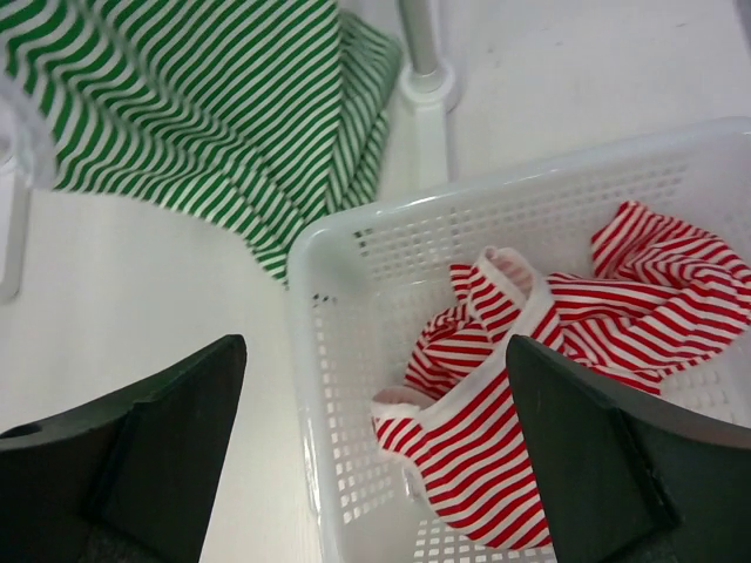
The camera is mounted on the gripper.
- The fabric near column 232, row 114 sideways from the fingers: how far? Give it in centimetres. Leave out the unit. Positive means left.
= +12.3
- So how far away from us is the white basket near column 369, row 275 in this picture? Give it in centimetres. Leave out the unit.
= 39.9
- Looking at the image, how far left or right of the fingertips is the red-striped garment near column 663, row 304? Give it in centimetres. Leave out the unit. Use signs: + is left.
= -18.0
